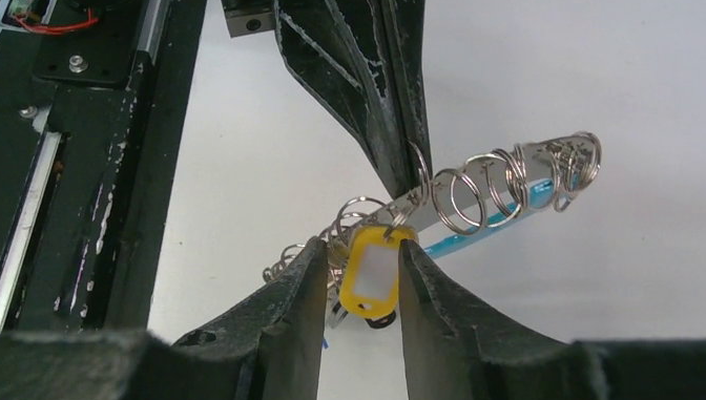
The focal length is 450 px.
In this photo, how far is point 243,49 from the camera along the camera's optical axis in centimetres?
41.7

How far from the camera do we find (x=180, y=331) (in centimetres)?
32.1

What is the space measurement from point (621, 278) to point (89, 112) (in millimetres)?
468

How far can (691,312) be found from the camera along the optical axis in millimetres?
378

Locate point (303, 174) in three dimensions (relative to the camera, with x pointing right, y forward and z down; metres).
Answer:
(-0.041, 0.379, -0.021)

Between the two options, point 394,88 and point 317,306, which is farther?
point 394,88

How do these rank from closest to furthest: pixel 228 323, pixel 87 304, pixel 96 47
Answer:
1. pixel 228 323
2. pixel 87 304
3. pixel 96 47

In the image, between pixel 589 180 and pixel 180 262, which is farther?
pixel 180 262

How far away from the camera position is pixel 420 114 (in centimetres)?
14.4

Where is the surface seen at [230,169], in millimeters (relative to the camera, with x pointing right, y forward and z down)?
(-100, 372, -25)

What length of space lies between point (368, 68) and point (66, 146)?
12.58 inches

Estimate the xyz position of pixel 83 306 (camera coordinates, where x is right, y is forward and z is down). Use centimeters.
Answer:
(-18.6, 31.6, 7.3)

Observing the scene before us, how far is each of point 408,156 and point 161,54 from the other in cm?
34.8

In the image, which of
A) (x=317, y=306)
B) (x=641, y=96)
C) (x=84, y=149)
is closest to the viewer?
(x=317, y=306)

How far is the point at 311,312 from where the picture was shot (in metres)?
0.101

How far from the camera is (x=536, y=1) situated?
1.640ft

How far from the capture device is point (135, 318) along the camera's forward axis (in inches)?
12.78

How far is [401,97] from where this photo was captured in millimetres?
143

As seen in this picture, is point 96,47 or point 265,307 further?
point 96,47

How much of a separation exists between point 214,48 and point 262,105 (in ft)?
0.240

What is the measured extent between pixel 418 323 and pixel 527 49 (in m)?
0.455

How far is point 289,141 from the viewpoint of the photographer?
389mm

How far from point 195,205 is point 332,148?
121mm
